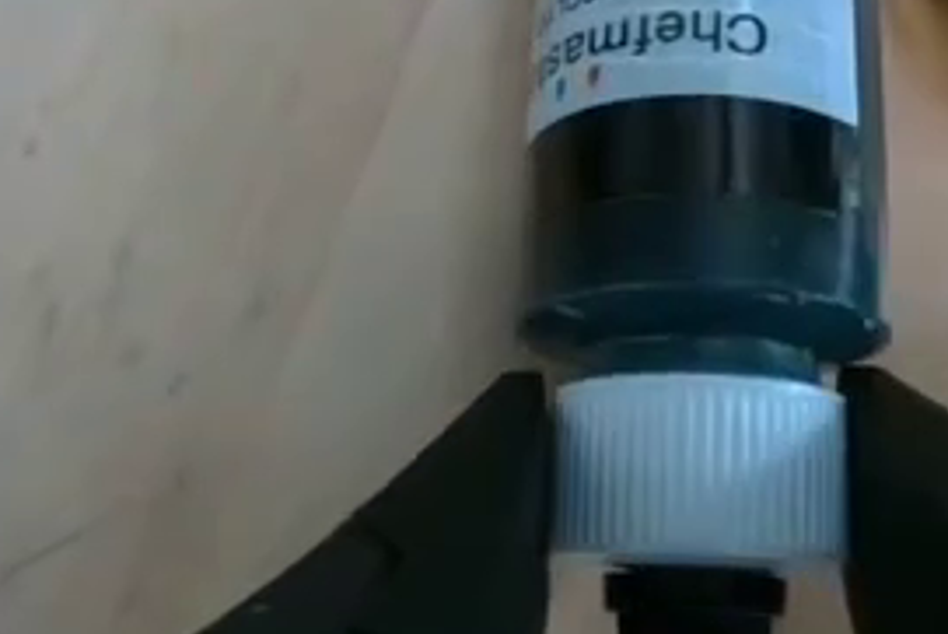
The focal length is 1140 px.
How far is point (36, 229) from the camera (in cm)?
10.9
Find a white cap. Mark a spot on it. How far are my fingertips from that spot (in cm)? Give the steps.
Where the fingertips would meet: pixel (716, 433), depth: about 10.9 cm
White cap: pixel (701, 457), depth: about 9.3 cm
Forward = object depth - fingertip depth = 9.3 - 10.9 = -1.6 cm
Right of the fingertips: about -0.3 cm
Down from the fingertips: about -0.1 cm
Distance = sqrt(forward^2 + right^2 + down^2) = sqrt((-1.6)^2 + (-0.3)^2 + (-0.1)^2) = 1.6 cm
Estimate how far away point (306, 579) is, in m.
0.066
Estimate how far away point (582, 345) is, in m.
0.102
